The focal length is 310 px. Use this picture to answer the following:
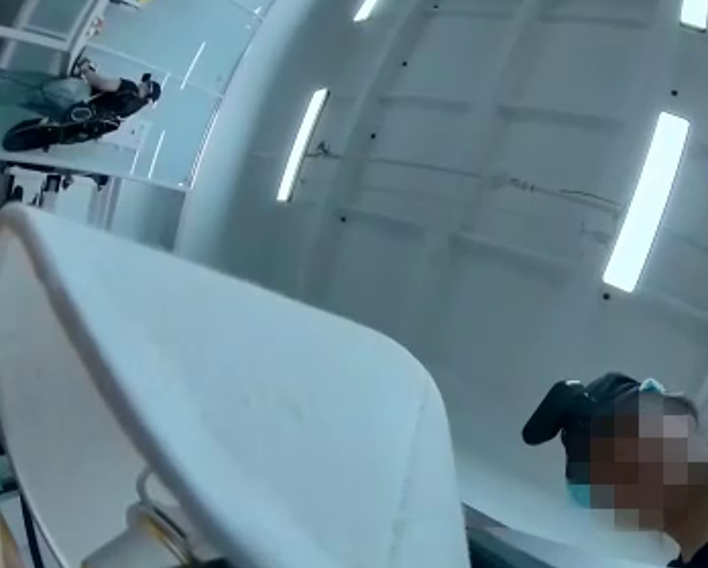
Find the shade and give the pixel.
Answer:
[269, 448]

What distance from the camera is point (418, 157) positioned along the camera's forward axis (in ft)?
10.884

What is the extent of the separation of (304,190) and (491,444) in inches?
143.22

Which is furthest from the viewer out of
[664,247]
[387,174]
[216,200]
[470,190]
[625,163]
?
[216,200]

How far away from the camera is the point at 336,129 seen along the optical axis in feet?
12.836

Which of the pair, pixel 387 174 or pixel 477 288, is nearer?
pixel 477 288

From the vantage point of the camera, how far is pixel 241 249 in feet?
14.628

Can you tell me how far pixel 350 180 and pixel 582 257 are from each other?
272.7 cm

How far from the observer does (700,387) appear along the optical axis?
1.114 m

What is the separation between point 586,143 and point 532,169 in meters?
0.551

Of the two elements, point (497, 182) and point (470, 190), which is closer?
point (497, 182)

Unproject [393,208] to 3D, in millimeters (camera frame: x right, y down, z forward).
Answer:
(396, -812, 3417)

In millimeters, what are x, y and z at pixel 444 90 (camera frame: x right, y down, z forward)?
(826, -2182, 3254)

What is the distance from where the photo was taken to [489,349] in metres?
2.495

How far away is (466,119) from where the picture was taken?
3.020 meters

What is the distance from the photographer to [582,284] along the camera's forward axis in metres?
2.030

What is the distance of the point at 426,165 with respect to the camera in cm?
316.6

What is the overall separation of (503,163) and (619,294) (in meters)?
1.605
